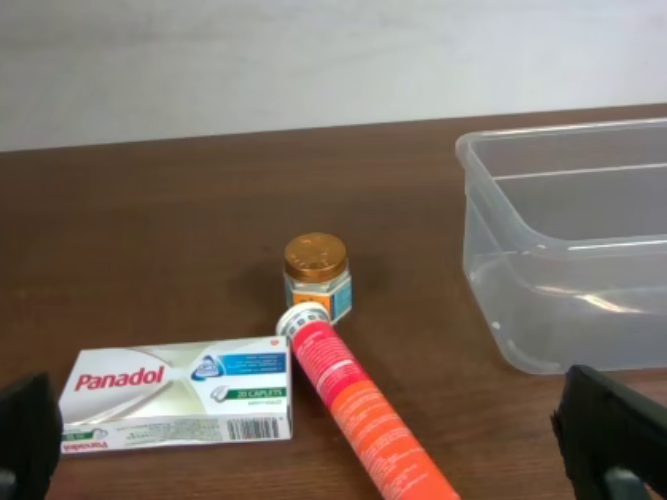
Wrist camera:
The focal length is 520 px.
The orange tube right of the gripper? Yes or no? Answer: Yes.
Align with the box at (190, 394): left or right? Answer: Left.
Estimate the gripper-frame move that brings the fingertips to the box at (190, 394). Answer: Left by 6.2 centimetres, down by 12.7 centimetres, forward by 12.7 centimetres.
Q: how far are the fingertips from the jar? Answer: 22.2 centimetres.
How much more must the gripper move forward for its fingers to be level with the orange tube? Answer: 11.3 centimetres.
